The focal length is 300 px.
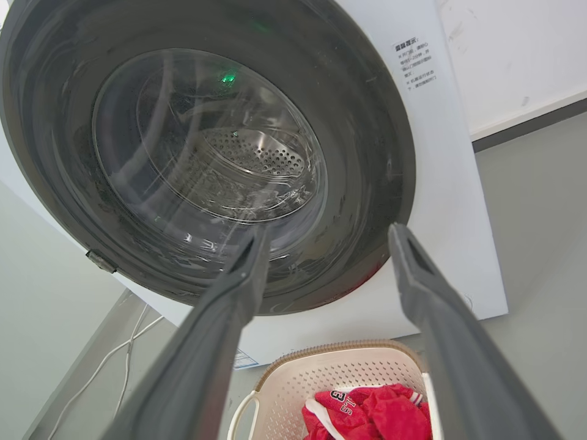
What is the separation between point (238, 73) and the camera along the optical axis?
0.325m

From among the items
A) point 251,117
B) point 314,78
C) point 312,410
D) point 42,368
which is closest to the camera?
point 314,78

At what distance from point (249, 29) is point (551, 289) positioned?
649 mm

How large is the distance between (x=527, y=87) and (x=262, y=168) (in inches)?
33.79

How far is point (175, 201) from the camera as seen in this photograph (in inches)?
19.09

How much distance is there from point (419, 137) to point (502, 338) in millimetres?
419

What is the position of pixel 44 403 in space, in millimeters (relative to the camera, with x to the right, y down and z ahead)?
(-942, 695, 1193)

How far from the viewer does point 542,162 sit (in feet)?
2.433

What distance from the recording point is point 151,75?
0.348 meters

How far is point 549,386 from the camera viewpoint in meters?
0.416

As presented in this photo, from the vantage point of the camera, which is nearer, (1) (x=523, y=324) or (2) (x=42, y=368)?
(1) (x=523, y=324)

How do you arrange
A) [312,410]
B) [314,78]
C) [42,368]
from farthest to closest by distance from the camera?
[42,368] > [312,410] > [314,78]

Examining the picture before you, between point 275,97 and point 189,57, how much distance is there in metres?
0.095

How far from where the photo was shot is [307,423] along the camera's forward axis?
1.800ft

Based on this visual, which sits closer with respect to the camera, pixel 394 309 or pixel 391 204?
pixel 391 204

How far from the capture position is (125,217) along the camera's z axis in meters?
0.464

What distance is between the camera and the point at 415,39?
27.5 centimetres

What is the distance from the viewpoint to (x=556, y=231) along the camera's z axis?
0.585 meters

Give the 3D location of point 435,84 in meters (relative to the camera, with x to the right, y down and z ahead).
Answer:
(0.145, -0.141, 0.296)

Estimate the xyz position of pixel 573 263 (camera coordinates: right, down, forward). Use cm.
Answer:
(54.0, 8.4, 52.1)

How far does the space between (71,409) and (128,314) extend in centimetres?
38.2

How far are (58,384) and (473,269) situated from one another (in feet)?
5.070

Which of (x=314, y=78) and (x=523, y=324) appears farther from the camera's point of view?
(x=523, y=324)
